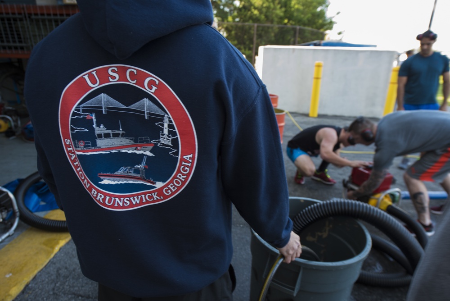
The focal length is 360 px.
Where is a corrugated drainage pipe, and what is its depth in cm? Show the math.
Location: (366, 216)
Edge pixels: (304, 208), (421, 247)
Apparent span = sqrt((421 - 304)^2 + (247 - 208)^2) = 123 px
True span: about 64.0 cm
Depth = focal length * true span / apparent span = 360 * 64.0 / 123 = 187.3 cm
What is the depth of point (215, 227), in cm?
131.7
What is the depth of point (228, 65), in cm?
118.7
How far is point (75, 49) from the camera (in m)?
1.196
